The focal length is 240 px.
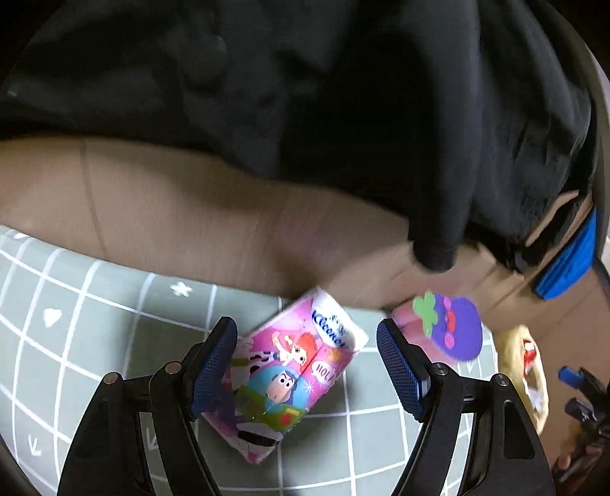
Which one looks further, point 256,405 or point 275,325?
point 275,325

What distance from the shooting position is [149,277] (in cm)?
13.3

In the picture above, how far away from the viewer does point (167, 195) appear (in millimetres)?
102

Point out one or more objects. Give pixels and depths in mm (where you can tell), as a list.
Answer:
- green mat (76, 332)
- pink tissue pack (289, 375): 112 mm
- purple sponge (448, 330): 164 mm

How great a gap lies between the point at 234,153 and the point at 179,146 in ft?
0.107

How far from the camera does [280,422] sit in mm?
96

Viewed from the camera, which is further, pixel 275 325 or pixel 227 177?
pixel 275 325

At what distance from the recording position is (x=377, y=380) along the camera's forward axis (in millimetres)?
152

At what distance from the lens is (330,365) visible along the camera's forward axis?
0.124m

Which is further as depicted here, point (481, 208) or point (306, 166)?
point (481, 208)

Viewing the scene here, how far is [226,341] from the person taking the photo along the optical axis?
9.7 cm

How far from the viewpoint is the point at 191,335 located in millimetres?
123

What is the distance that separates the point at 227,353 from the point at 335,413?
0.272ft

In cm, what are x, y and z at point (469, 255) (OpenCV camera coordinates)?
(13.3, -0.2, 15.7)

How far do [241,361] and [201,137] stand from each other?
0.350 feet

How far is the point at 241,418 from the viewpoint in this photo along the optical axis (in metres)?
0.093

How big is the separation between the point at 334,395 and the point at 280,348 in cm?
5.4

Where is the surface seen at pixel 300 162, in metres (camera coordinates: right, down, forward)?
(-0.002, -0.035, 0.082)
